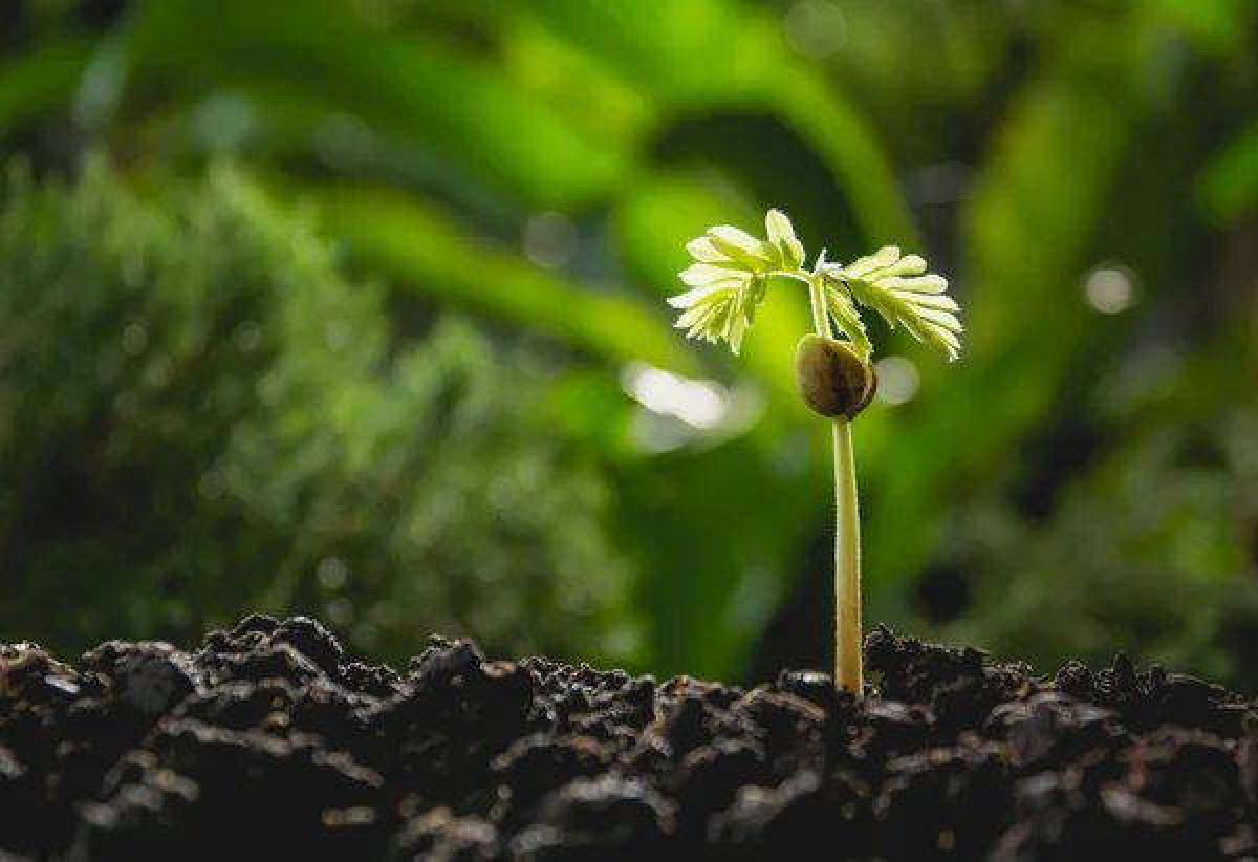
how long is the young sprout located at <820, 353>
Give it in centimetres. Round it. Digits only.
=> 8
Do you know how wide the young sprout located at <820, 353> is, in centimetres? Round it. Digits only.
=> 5
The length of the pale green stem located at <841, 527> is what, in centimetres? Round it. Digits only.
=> 7
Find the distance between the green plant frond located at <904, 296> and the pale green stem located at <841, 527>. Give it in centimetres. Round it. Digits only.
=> 4
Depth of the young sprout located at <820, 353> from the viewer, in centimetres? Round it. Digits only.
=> 38
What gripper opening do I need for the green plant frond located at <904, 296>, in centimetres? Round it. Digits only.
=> 2
